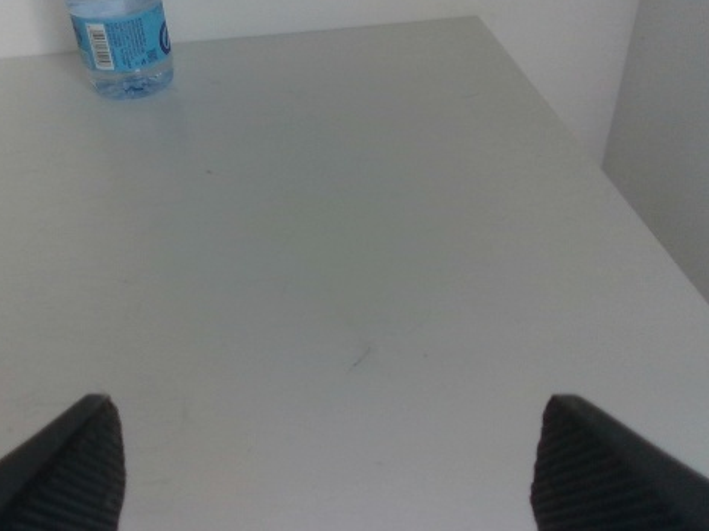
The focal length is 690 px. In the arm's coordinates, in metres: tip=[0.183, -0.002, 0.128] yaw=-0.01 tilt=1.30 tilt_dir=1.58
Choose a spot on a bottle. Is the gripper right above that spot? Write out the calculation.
Bottle: pixel (114, 8)
Spot straight below the gripper: below the image
Gap right in the image ≈ -0.138 m
Gap up in the image ≈ 0.416 m
Image right, in the arm's axes = (cos(yaw), sin(yaw)) = (cos(-0.01), sin(-0.01)) = (1.000, -0.010)
Image up, in the arm's axes = (-sin(yaw), cos(yaw)) = (0.010, 1.000)
Move = gap right × image right + gap up × image up = -0.138 × (1.000, -0.010) + 0.416 × (0.010, 1.000) = (-0.134, 0.417) m
New position = tip + move = (0.183, -0.002) + (-0.134, 0.417) = (0.049, 0.415) m
Length of the move = √((-0.134)² + 0.417²) = 0.438 m
Lined up (within 0.02 m)? 0.438 ≥ 0.02, so no
